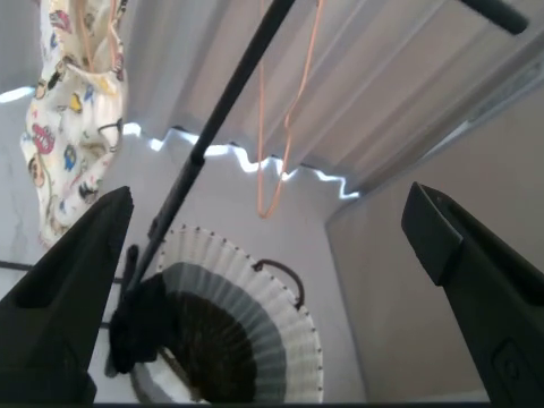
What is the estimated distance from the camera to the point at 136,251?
117.6cm

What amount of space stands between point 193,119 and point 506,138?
1.10m

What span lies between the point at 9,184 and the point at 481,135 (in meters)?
1.53

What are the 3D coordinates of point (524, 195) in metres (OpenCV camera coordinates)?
(0.730, -0.025, 1.124)

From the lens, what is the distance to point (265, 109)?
147.9cm

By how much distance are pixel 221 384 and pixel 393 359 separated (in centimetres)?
61.8

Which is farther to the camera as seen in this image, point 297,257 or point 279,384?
point 297,257

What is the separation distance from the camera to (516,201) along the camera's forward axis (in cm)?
113.9

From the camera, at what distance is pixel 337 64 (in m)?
1.31

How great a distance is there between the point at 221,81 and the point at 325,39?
0.39 metres

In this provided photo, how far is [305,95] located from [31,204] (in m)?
1.04

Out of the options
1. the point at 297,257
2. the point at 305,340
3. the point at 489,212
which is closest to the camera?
the point at 305,340

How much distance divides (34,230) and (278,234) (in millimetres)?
904

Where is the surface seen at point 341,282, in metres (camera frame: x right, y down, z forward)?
(0.289, 0.333, 1.585)

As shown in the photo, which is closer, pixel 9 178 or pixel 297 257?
pixel 9 178

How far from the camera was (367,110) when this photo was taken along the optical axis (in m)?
1.49

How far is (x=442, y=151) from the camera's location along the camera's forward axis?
1.36m

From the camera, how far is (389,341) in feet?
4.41

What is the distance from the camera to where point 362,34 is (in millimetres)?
1213

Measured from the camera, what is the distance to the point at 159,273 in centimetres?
76.6

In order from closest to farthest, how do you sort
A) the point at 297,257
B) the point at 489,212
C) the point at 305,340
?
the point at 305,340
the point at 489,212
the point at 297,257

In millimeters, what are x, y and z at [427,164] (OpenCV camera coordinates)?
(565, -144, 1393)

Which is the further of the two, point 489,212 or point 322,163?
point 322,163
